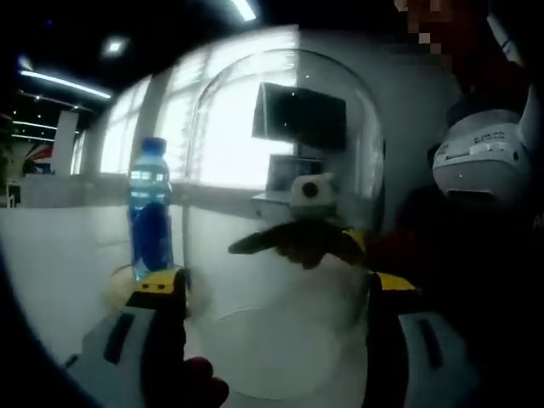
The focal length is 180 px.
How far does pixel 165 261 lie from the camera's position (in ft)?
0.677

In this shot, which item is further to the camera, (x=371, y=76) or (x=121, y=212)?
(x=371, y=76)

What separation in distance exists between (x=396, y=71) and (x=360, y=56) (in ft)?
1.162

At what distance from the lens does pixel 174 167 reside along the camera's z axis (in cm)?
169.4

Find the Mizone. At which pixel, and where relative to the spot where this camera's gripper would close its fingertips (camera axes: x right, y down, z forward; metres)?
(150,208), offset (-0.157, -0.037, 0.064)

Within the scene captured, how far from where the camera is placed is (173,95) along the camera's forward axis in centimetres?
177.6

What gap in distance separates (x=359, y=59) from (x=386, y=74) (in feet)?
0.926

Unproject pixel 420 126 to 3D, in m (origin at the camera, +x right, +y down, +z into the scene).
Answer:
(1.126, -0.556, 0.969)

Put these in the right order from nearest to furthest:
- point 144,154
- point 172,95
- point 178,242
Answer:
point 144,154, point 178,242, point 172,95

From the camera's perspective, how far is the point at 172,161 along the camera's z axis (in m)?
1.705

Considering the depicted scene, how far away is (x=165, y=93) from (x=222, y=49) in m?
0.985

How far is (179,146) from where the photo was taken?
168.4 cm

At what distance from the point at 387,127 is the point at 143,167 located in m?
1.415

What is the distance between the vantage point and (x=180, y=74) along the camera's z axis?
1.776 meters

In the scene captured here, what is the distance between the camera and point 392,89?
40.72 inches

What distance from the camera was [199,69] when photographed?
167.6 cm

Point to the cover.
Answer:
(280,212)

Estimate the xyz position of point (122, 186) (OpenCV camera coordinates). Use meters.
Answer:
(-1.914, -0.142, 1.644)

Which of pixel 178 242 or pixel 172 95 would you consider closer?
pixel 178 242

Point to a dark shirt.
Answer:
[476,280]
